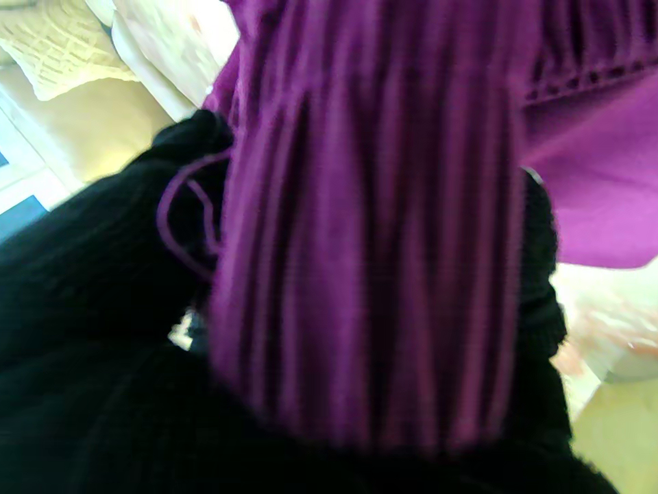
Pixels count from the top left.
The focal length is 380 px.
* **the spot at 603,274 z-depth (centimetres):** 20.5
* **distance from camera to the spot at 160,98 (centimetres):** 70.6
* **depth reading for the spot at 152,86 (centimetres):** 71.3
